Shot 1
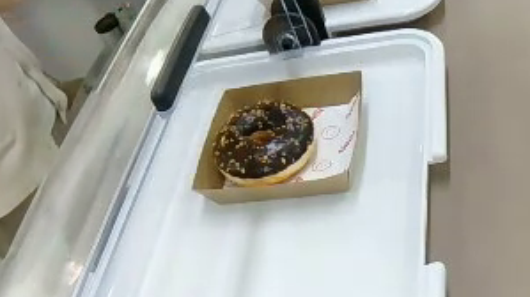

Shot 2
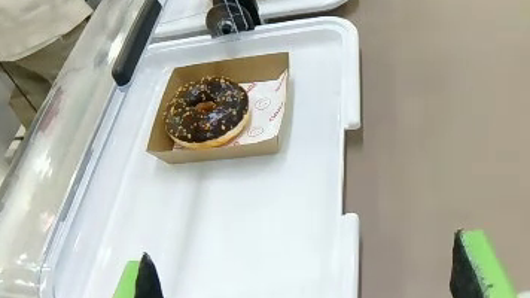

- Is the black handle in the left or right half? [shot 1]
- Left.
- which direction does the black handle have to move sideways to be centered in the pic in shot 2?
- Right.
